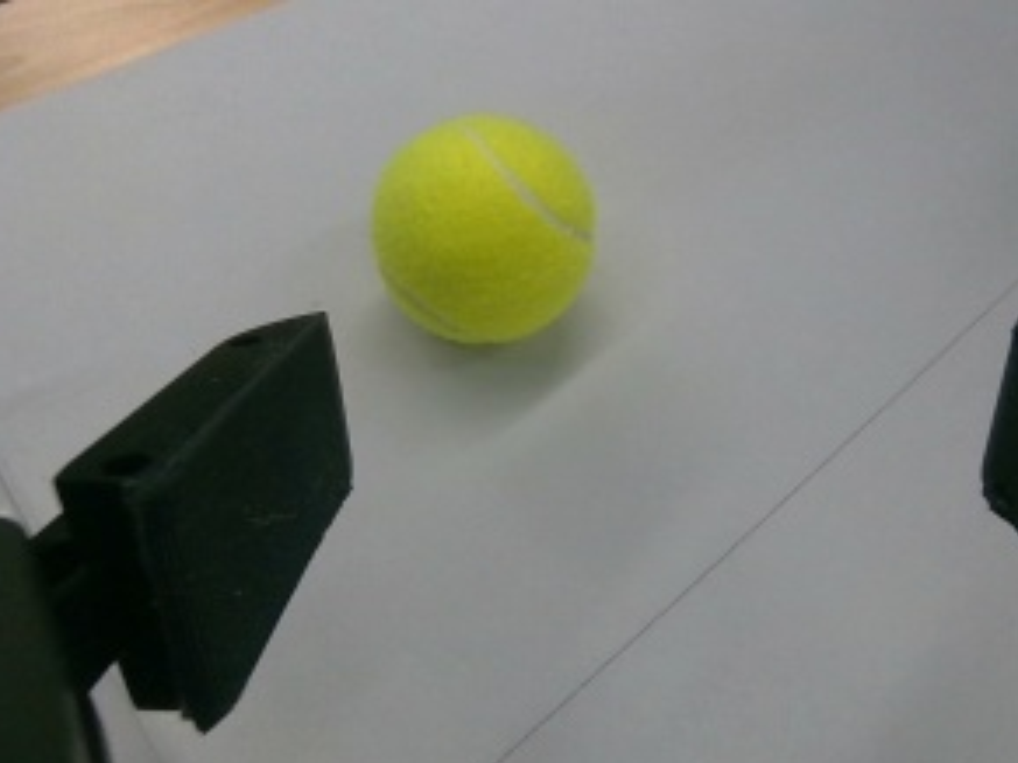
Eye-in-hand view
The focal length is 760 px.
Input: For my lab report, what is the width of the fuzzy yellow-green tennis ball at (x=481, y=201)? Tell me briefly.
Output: About 6.1 centimeters.
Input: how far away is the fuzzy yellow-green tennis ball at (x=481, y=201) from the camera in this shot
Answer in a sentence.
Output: The fuzzy yellow-green tennis ball at (x=481, y=201) sits about 19.8 centimeters away.
